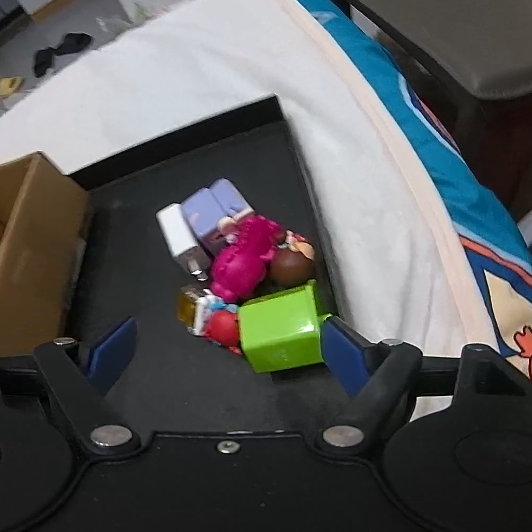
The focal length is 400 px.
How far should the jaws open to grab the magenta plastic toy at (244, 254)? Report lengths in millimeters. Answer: 33 mm
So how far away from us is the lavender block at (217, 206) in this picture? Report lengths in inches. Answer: 11.5 in
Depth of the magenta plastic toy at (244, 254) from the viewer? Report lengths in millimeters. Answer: 276 mm
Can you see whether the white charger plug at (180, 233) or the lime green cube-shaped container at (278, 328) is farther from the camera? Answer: The white charger plug
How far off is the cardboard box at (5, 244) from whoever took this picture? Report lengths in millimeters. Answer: 277 mm
